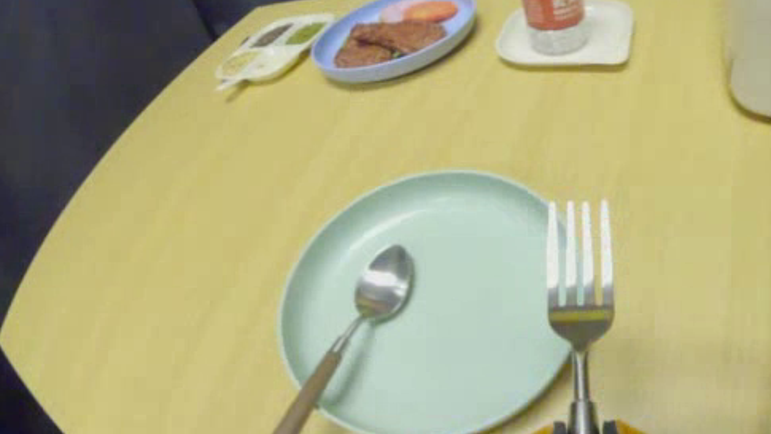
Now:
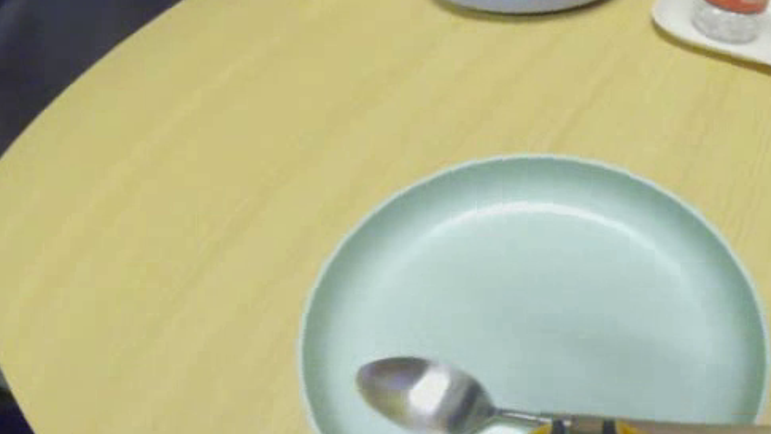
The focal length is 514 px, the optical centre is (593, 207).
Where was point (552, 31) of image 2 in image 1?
[424, 83]
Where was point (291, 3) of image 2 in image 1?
[220, 110]
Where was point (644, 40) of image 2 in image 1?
[494, 71]
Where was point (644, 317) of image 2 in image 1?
[502, 275]
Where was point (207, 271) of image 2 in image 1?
[214, 315]
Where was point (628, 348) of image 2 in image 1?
[493, 299]
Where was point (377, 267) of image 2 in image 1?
[323, 282]
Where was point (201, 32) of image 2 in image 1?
[160, 146]
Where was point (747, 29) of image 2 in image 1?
[578, 38]
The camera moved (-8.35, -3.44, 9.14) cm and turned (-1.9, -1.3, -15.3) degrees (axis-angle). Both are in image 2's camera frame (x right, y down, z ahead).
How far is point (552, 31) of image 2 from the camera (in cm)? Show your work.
Same point in image 1: (424, 83)
Lens distortion: too large to triangulate
Depth ≈ 38.8 cm
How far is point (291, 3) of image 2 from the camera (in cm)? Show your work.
Same point in image 1: (220, 110)
Lens distortion: too large to triangulate
Depth ≈ 42.0 cm
